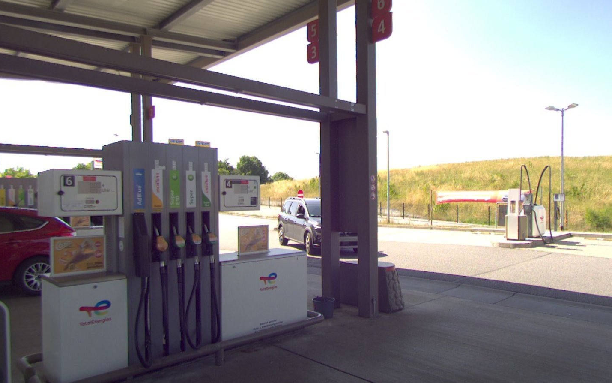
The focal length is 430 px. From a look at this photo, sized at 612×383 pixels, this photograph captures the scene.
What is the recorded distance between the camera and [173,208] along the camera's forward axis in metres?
3.90

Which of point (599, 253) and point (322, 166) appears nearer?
point (322, 166)

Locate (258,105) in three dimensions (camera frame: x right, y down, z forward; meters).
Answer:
(-0.58, -1.01, 5.22)

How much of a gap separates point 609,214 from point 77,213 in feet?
121

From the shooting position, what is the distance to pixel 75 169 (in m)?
3.33

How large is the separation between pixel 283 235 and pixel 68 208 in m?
11.8

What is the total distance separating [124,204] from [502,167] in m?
54.9

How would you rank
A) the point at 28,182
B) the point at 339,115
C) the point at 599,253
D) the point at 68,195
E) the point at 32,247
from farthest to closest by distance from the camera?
the point at 599,253 → the point at 28,182 → the point at 32,247 → the point at 339,115 → the point at 68,195

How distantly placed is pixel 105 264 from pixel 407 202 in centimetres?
4558

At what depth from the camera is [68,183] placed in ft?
10.8

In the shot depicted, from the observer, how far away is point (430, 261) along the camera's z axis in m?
10.5

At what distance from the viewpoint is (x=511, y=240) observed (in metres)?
13.5

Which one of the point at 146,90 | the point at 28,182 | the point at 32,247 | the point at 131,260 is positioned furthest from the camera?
the point at 28,182

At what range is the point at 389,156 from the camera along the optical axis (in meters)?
23.8

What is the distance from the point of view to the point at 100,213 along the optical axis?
3459 millimetres

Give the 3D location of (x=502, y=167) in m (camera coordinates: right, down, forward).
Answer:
(24.69, -2.91, 53.70)

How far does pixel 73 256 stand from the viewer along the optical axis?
3.55 metres

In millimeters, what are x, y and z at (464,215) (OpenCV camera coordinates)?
(14663, 2156, 39373)

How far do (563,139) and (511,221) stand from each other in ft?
19.4

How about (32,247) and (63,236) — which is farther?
(32,247)

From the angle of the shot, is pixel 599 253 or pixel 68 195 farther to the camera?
pixel 599 253

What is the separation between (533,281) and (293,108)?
5.59 metres

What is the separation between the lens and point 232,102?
16.3ft
